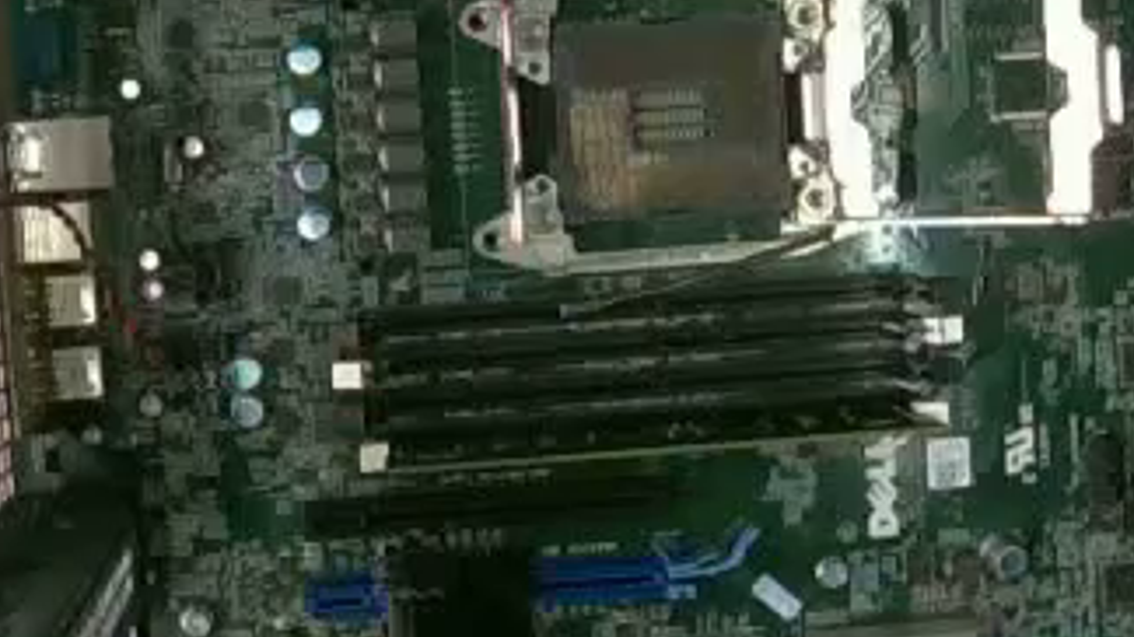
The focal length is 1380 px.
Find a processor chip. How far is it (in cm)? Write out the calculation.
Pixel: (673, 110)
Opposite edges: (559, 123), (783, 113)
Apparent span = sqrt((783 - 559)^2 + (123 - 113)^2) = 224 px
True span ≈ 5.7 cm
Depth = focal length * true span / apparent span = 1380 * 5.7 / 224 = 35.1 cm
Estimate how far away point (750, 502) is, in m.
0.356
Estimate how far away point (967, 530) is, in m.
0.357
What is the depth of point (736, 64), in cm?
35.0
